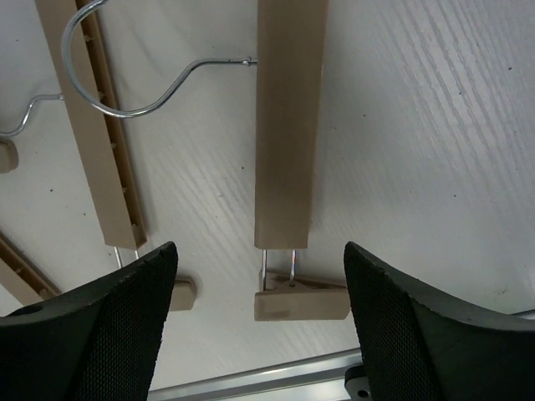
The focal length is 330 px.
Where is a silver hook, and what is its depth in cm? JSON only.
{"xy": [249, 62], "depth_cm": 15.9}
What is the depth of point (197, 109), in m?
0.17
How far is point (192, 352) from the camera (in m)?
0.26
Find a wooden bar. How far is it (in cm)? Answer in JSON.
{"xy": [292, 25], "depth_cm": 13.4}
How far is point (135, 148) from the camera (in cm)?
19.4
